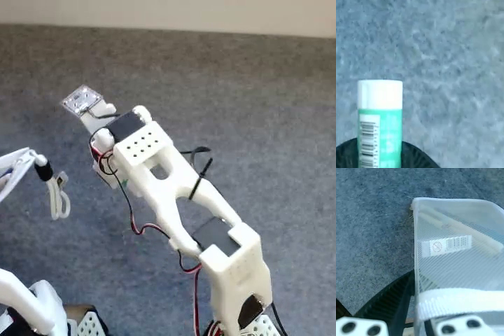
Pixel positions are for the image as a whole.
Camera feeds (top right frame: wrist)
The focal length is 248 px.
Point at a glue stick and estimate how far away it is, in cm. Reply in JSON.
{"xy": [379, 132], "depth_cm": 11.3}
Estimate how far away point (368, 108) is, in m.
0.114
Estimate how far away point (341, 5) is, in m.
0.153
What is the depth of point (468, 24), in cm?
15.6
